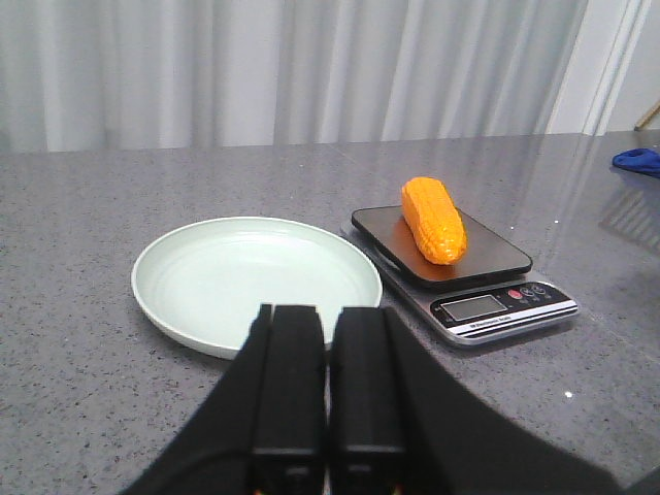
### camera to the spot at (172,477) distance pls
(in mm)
64 mm

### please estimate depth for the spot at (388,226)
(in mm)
500 mm

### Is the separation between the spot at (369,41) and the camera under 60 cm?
nope

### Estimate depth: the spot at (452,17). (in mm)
895 mm

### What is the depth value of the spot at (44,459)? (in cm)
27.2 cm

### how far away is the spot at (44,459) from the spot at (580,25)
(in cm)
114.2 cm

